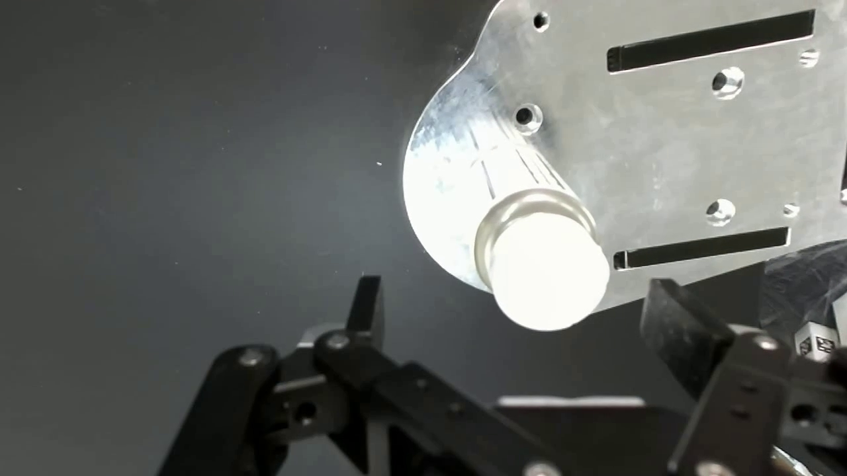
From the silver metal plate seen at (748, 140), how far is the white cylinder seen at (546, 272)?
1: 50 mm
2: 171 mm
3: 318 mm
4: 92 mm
2
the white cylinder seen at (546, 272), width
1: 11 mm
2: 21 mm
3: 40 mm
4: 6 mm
3
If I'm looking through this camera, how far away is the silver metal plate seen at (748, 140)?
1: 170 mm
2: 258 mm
2
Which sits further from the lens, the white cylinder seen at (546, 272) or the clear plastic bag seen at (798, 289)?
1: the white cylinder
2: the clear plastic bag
2
